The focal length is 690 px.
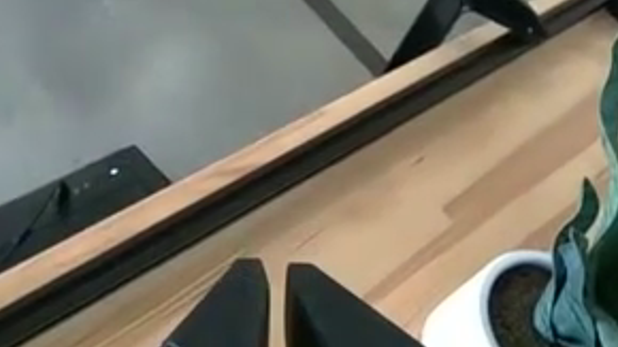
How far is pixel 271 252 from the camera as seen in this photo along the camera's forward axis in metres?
0.47

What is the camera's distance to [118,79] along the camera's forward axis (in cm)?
160.8

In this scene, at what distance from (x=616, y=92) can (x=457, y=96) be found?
29.1 centimetres

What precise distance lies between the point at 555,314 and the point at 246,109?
1.35 meters

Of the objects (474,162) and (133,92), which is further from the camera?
(133,92)

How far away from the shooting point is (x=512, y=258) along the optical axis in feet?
1.41

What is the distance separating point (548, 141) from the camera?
23.54 inches

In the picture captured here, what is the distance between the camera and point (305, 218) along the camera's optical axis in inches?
19.18

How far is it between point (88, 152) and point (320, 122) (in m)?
1.07

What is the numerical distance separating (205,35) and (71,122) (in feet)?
1.47

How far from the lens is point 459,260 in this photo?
0.51 meters

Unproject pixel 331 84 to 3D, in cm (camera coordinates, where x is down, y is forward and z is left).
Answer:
(-23.2, 181.6, -5.3)

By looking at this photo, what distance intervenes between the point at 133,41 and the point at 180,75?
0.493 ft

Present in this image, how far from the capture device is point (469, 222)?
52.9 cm

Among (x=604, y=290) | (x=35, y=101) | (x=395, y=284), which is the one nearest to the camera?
(x=604, y=290)

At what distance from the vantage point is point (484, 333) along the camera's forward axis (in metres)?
0.40

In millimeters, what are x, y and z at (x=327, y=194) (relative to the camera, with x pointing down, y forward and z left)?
(15, 504, -12)

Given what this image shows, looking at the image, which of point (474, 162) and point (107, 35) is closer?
point (474, 162)

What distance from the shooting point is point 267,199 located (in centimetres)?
48.4

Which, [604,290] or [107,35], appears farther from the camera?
[107,35]

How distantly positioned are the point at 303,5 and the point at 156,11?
423 mm

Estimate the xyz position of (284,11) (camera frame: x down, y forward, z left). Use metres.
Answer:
(-0.446, 1.910, 0.072)

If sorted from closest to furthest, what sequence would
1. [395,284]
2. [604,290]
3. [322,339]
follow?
[322,339] < [604,290] < [395,284]
